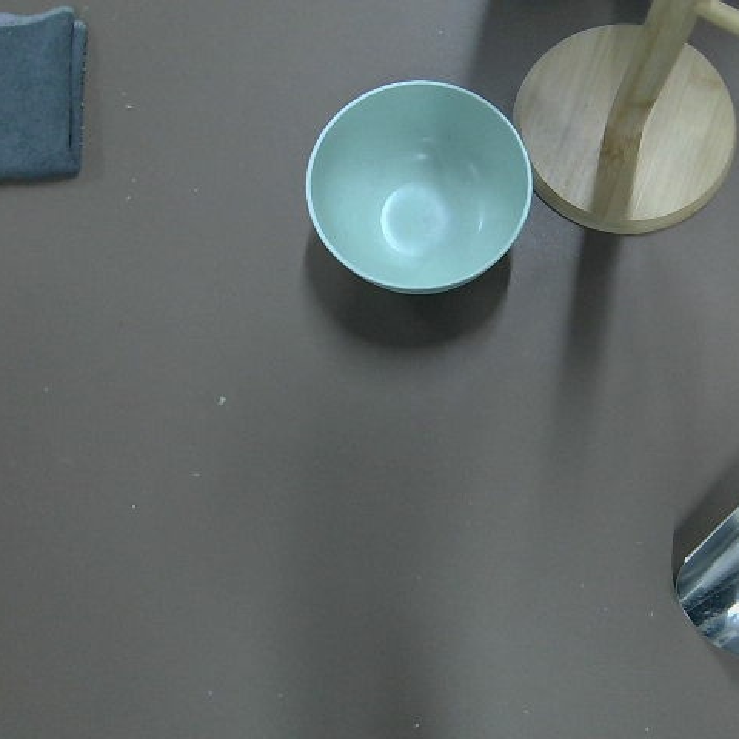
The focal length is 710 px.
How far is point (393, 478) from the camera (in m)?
0.443
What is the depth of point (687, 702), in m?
0.414
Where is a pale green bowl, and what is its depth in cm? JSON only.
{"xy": [421, 170], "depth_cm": 47.0}
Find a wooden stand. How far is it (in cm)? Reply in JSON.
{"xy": [625, 119], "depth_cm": 45.0}
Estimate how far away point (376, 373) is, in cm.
45.6
